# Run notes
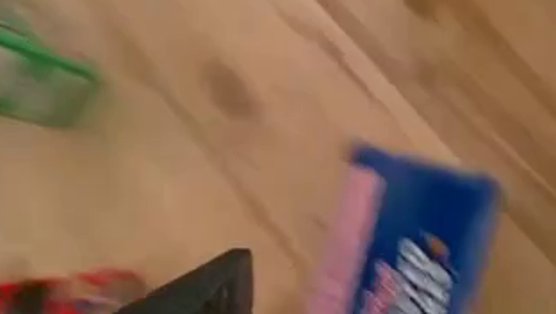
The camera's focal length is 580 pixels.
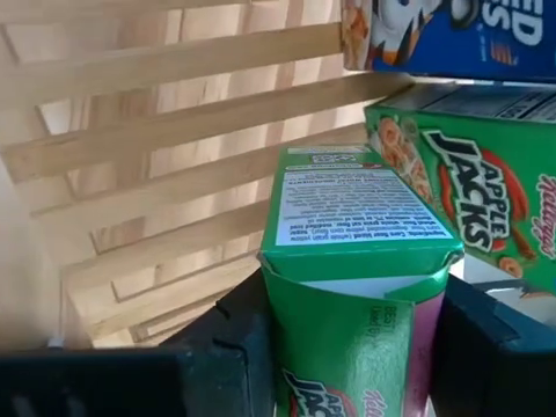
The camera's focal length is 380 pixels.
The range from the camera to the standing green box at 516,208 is 5.5 inches.
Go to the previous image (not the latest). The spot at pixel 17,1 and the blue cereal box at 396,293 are 11.7 inches apart.
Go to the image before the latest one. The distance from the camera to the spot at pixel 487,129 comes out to 10.1 inches.
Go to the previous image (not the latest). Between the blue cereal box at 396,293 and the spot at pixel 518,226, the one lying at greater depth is the spot at pixel 518,226.
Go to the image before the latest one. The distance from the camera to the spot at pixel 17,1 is 14.2 inches.
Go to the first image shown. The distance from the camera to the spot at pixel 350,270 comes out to 7.0 inches.
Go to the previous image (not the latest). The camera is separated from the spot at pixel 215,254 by 11.8 inches.
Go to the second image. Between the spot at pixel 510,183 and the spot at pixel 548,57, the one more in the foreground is the spot at pixel 548,57.
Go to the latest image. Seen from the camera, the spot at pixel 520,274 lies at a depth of 5.8 inches.
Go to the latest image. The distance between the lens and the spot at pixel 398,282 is 2.8 inches.
